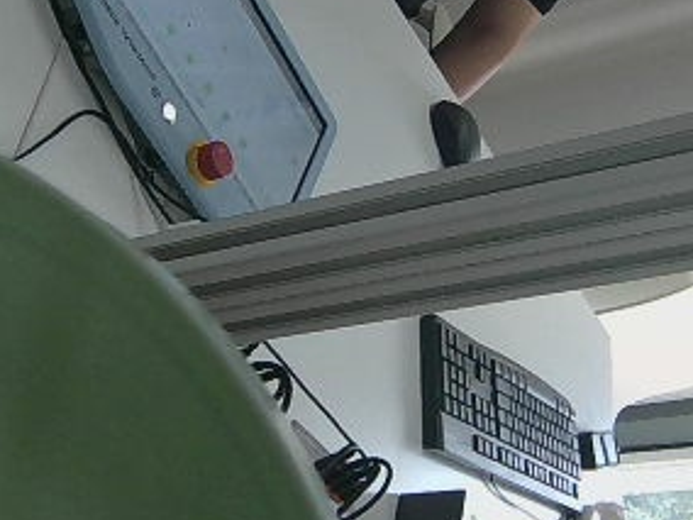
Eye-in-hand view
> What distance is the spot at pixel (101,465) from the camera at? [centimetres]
20.4 cm.
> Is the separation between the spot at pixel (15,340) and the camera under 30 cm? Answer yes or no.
Yes.
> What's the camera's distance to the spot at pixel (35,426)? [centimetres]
20.6 cm.
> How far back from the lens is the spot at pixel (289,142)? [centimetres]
96.8 cm.
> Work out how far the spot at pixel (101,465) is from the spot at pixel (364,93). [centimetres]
101.5 cm.
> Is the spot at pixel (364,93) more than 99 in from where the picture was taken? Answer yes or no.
No.
